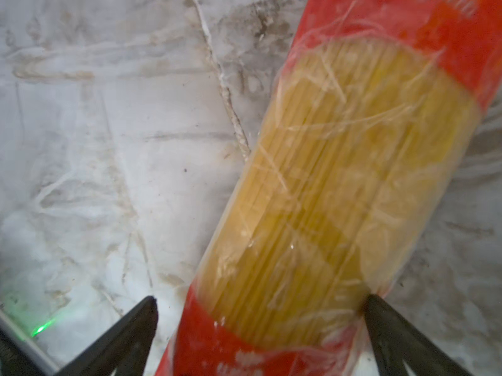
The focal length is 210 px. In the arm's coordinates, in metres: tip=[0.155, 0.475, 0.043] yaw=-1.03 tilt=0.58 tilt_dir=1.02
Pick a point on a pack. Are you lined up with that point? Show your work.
Pack: pixel (340, 179)
Where the gripper would land: (259, 307)
Gap right in the picture ≈ 0.034 m
Gap up in the picture ≈ 0.052 m
Picture right, in the arm's axes = (cos(yaw), sin(yaw)) = (cos(-1.03), sin(-1.03)) = (0.515, -0.857)
Picture up, in the arm's axes = (-sin(yaw), cos(yaw)) = (0.857, 0.515)
Move = gap right * picture right + gap up * picture up = 0.034 * (0.515, -0.857) + 0.052 * (0.857, 0.515) = (0.062, -0.002) m
Goal = tip + move = (0.155, 0.475) + (0.062, -0.002) = (0.217, 0.473) m
Distance to move = sqrt(0.062^2 + (-0.002)^2) = 0.062 m
Lined up (within 0.02 m)? 0.062 >= 0.02, so no
